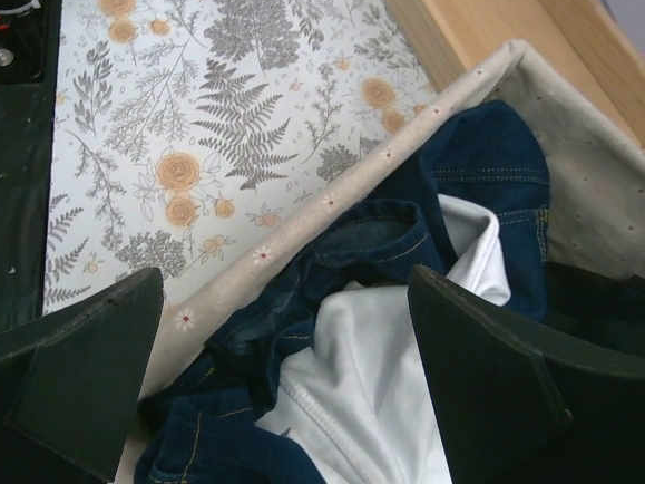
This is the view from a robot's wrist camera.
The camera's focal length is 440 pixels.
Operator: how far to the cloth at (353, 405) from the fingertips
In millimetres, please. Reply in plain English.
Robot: About 153 millimeters.
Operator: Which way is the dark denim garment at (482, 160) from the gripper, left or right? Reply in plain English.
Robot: Right, no doubt.
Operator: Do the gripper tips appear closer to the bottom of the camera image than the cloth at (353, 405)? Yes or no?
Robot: No.
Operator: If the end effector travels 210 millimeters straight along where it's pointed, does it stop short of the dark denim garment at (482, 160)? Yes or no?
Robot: No
